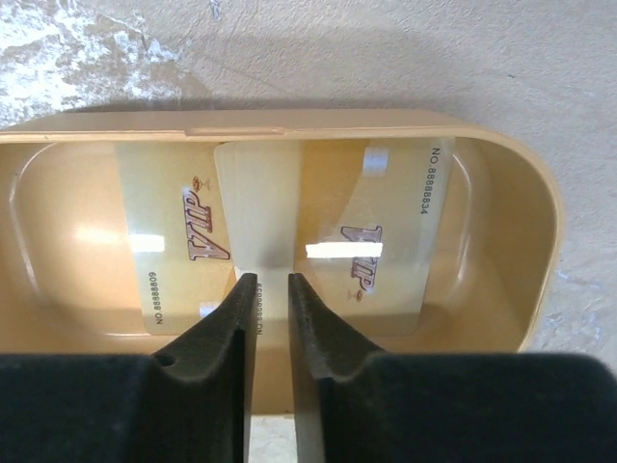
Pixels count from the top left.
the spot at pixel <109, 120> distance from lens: 12 cm
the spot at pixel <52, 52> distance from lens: 13 cm
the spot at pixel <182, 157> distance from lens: 14 cm
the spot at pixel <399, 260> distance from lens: 17 cm
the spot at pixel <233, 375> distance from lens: 8 cm
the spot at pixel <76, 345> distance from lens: 16 cm
